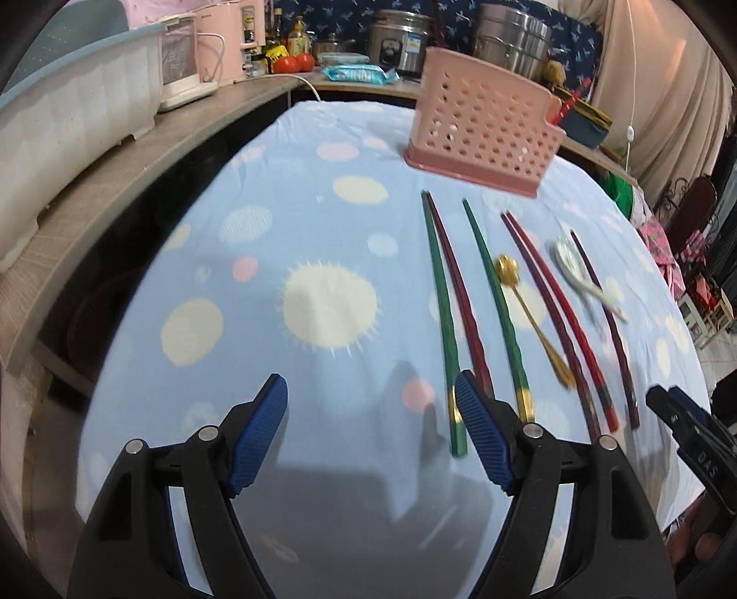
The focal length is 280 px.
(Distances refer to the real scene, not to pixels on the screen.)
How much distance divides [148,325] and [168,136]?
0.904 feet

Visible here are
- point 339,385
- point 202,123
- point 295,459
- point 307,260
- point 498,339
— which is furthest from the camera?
point 202,123

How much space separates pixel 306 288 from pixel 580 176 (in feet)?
2.077

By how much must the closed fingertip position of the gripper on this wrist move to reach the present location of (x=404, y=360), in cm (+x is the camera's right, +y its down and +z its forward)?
(2.1, 0.1, 3.1)

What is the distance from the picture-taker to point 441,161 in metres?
0.291

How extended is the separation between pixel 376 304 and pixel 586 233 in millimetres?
313

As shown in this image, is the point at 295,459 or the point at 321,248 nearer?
the point at 295,459

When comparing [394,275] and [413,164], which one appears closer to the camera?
[394,275]

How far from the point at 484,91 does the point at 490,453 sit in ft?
1.015

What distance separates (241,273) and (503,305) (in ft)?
0.623

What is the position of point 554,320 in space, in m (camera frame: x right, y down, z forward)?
(0.147, 0.017, 0.191)

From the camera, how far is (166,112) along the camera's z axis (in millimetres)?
351

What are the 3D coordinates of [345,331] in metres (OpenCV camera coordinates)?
(-0.014, 0.019, 0.169)

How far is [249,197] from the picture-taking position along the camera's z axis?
0.786 ft

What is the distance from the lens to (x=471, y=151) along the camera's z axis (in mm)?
275

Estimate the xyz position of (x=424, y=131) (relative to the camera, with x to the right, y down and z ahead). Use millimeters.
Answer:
(60, -184, 268)

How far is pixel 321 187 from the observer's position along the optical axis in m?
0.257

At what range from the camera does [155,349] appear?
0.142m

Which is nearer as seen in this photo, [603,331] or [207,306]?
[207,306]

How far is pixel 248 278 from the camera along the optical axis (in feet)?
0.602

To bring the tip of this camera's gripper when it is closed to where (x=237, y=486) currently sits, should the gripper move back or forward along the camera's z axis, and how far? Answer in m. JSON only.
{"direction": "back", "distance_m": 0.072}

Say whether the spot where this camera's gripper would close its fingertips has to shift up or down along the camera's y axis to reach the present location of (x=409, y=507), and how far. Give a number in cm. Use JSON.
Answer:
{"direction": "down", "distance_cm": 6.8}

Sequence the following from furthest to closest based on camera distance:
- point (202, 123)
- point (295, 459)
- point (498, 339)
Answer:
point (202, 123)
point (498, 339)
point (295, 459)

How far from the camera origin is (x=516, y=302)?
7.83 inches

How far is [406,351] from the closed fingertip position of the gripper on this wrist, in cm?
4.1

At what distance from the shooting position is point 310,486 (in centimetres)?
11.4

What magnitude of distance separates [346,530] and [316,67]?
45.40 inches
